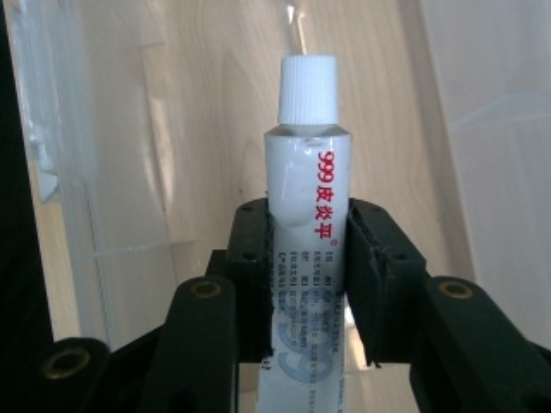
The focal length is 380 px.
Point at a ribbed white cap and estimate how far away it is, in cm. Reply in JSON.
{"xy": [307, 88], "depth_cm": 8.9}
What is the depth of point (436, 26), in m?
0.230
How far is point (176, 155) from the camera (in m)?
0.220
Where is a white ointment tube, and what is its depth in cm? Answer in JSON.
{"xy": [307, 226], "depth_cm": 9.1}
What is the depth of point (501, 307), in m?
0.224
